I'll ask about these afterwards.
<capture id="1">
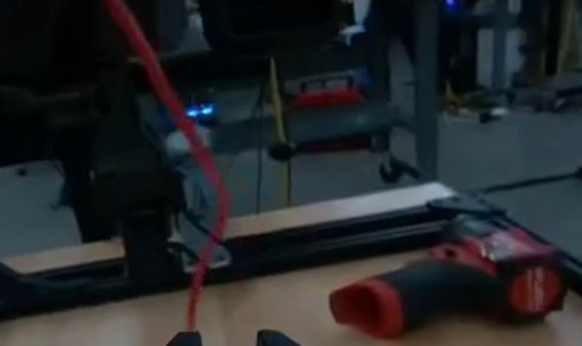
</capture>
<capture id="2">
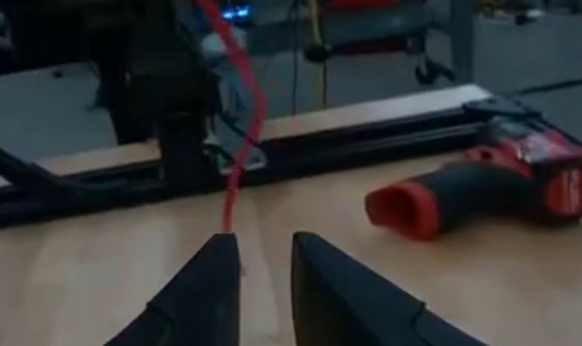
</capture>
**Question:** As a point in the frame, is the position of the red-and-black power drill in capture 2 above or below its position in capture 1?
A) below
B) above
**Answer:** B

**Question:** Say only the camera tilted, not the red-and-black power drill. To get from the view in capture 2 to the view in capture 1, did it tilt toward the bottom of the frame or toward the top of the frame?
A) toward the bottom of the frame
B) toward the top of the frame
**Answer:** B

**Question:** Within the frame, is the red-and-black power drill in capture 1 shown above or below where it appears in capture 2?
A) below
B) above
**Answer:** A

